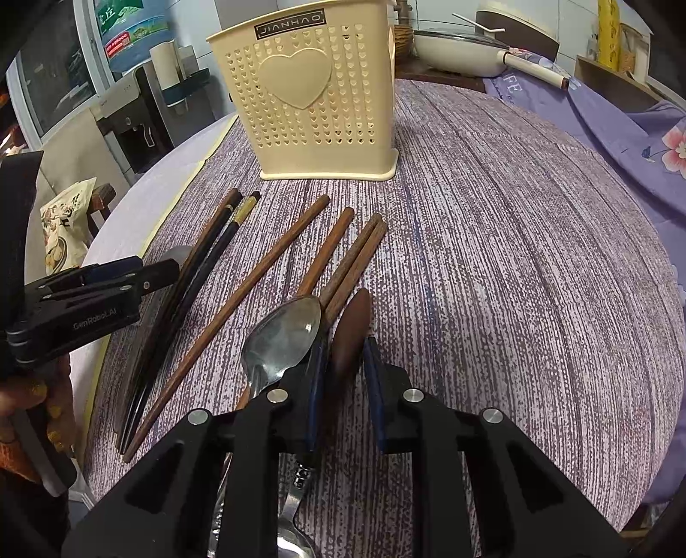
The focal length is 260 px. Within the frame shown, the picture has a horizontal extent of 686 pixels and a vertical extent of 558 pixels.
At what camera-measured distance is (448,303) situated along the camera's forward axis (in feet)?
0.457

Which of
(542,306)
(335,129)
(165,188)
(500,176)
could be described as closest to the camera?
(542,306)

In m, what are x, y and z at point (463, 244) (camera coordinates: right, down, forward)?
(0.080, -0.021, 0.161)

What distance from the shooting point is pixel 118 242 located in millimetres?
233

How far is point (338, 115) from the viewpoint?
0.573 ft

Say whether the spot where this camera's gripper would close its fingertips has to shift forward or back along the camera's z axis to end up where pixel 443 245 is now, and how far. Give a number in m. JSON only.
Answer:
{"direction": "forward", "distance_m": 0.034}

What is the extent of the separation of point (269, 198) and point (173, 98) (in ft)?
2.531

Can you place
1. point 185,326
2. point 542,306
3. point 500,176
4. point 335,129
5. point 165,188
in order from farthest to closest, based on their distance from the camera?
point 165,188, point 500,176, point 335,129, point 185,326, point 542,306

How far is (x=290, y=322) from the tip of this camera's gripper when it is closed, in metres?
0.031

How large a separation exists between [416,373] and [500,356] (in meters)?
0.047

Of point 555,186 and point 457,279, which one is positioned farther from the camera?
point 555,186

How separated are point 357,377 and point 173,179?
1.162ft

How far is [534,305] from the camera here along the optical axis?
0.128m

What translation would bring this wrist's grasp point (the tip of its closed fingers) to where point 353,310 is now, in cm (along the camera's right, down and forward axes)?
(0.4, -1.9, 0.6)

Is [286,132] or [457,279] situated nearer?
[457,279]

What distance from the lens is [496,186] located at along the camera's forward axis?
0.633ft

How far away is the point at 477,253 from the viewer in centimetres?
15.6

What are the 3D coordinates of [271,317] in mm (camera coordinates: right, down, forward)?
(-38, 22, 136)

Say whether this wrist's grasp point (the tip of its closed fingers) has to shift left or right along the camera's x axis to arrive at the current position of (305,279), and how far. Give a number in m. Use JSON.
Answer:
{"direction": "left", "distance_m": 0.024}

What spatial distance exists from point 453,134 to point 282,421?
0.325 m

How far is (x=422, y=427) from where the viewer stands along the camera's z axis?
2.41 inches

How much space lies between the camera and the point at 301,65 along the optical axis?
5.55 inches

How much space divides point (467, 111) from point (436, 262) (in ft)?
1.037

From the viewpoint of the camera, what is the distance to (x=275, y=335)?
0.125 metres

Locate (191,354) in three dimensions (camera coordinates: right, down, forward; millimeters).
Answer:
(-92, 47, 136)

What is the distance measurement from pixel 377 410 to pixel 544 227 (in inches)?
7.57
